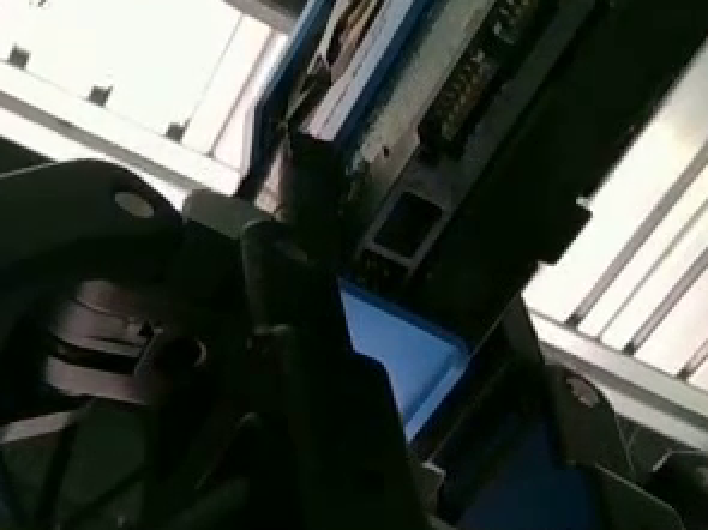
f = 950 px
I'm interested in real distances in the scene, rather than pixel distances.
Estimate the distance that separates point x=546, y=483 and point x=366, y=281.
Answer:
Approximately 1.4 in.
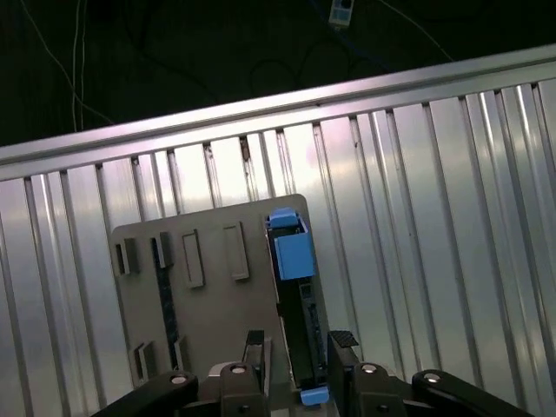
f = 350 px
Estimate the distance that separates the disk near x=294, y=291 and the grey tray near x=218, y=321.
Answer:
Approximately 6.8 in.
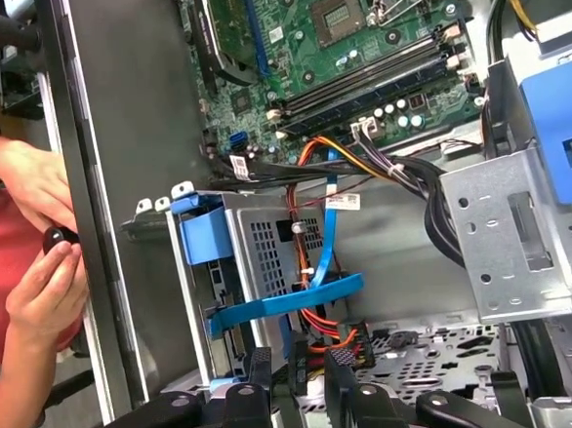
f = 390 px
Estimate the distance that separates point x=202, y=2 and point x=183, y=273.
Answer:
Approximately 8.6 in.
